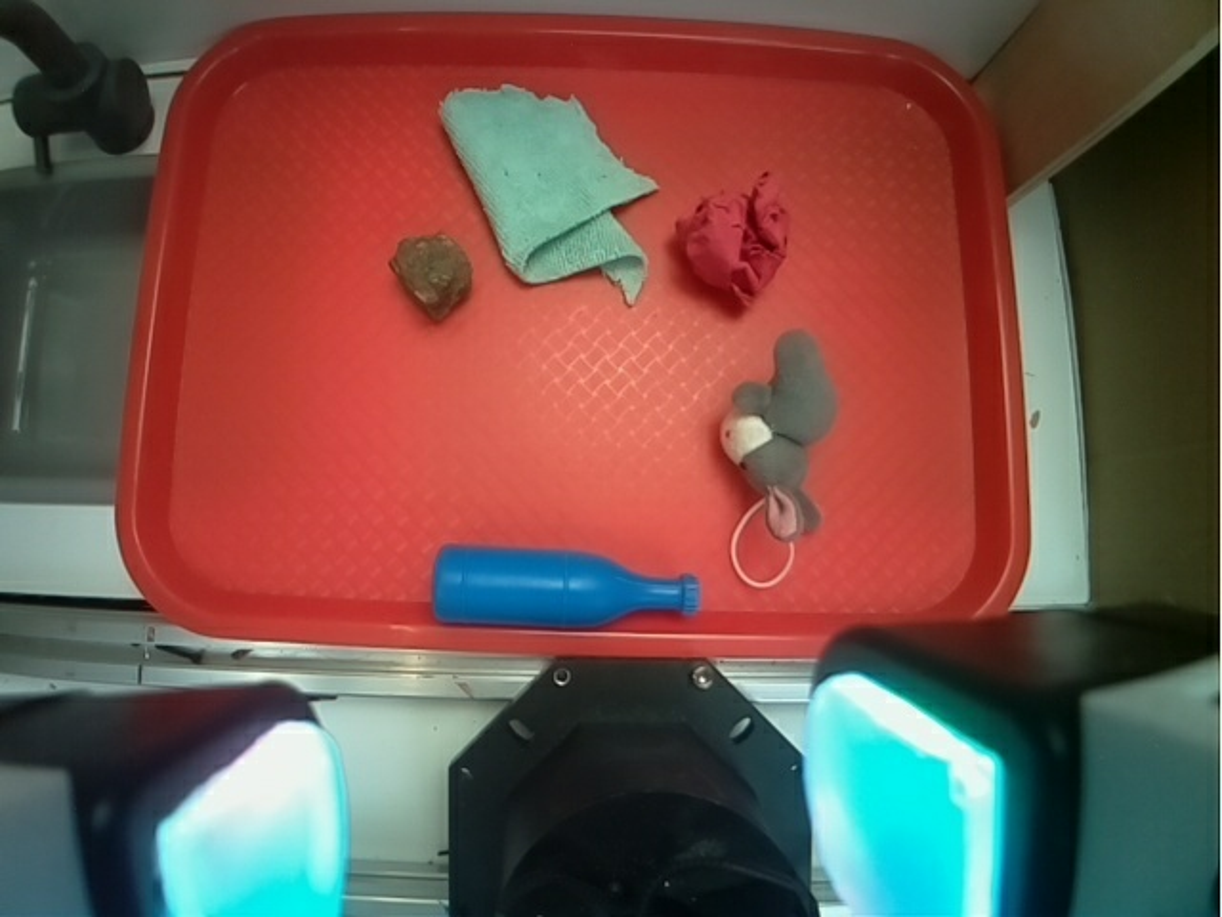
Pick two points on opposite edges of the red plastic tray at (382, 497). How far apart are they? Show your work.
Real size ≈ 39.2 cm
Edge pixels: (139, 321), (1018, 351)
Apparent size = √((1018 − 139)² + (351 − 321)²) = 880 px
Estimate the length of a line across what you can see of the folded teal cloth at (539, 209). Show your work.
Real size ≈ 8.6 cm
Edge pixels: (525, 281), (562, 99)
Apparent size = √((562 − 525)² + (281 − 99)²) = 186 px
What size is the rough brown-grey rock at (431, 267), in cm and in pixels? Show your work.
Real size ≈ 3.4 cm
Edge pixels: (406, 239), (462, 302)
Apparent size = √((462 − 406)² + (302 − 239)²) = 84 px
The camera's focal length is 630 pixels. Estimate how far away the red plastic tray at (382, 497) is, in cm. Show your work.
Distance = focal length × real size / apparent size = 630 × 39.2 / 880 = 28.1 cm
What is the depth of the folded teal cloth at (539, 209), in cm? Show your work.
Distance = focal length × real size / apparent size = 630 × 8.6 / 186 = 29.1 cm
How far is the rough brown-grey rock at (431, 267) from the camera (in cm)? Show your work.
Distance = focal length × real size / apparent size = 630 × 3.4 / 84 = 25.5 cm
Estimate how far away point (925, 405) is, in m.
0.280
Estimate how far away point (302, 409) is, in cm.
27.6
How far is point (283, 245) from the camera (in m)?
0.282
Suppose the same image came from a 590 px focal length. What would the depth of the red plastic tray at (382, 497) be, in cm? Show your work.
Distance = focal length × real size / apparent size = 590 × 39.2 / 880 = 26.3 cm
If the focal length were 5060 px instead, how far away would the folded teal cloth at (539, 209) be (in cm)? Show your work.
Distance = focal length × real size / apparent size = 5060 × 8.6 / 186 = 234.0 cm
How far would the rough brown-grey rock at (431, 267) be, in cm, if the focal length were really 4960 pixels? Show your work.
Distance = focal length × real size / apparent size = 4960 × 3.4 / 84 = 200.8 cm
